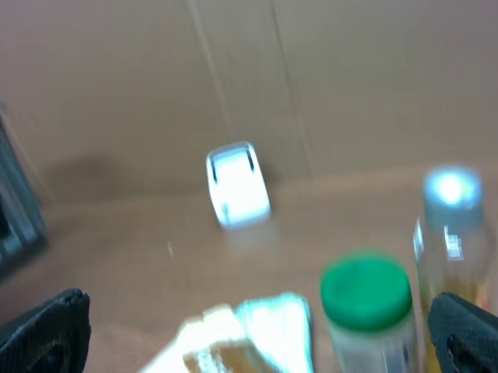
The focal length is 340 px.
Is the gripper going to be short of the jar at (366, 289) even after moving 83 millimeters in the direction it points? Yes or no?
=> yes
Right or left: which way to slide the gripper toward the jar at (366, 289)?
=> For the jar at (366, 289), it's right.
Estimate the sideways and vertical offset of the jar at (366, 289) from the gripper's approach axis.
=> You'd move 68 millimeters to the right and 96 millimeters down.
